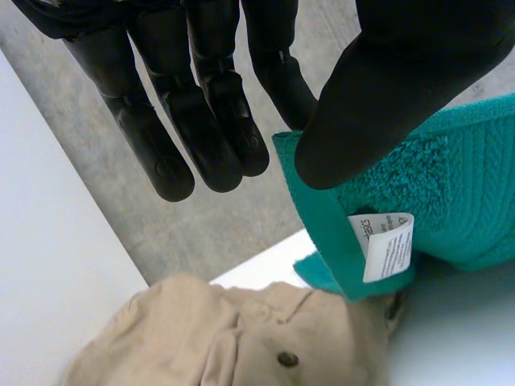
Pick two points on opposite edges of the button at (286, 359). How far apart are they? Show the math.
Actual span ~ 1.6 cm
Edges: (276, 357), (297, 362)
Apparent span = sqrt((297 - 276)**2 + (362 - 357)**2) = 22 px
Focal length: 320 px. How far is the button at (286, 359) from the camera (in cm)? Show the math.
Depth = focal length * actual span / apparent span = 320 * 1.6 / 22 = 23.3 cm
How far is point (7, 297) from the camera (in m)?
0.32
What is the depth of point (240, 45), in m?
0.59
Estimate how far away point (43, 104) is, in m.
0.58
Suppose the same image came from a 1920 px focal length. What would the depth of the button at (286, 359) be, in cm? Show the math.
Depth = focal length * actual span / apparent span = 1920 * 1.6 / 22 = 139.6 cm
